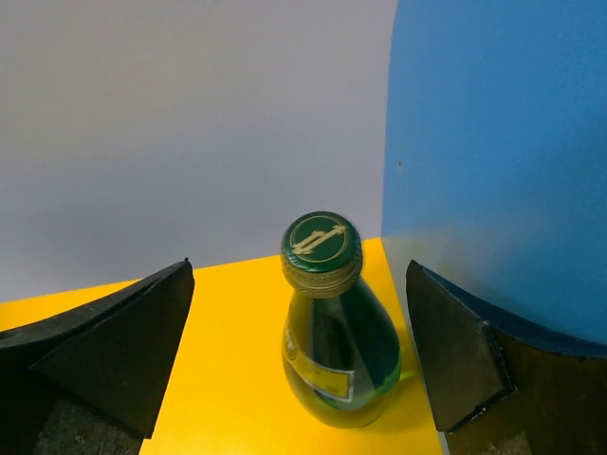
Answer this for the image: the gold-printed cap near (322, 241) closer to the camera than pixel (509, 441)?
No.
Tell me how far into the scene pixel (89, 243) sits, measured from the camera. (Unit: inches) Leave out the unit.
19.2
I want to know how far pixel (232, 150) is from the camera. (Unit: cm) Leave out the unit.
40.2
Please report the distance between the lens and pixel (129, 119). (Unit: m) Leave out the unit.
0.356
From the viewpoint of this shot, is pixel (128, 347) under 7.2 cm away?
No.
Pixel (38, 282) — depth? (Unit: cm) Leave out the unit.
53.5
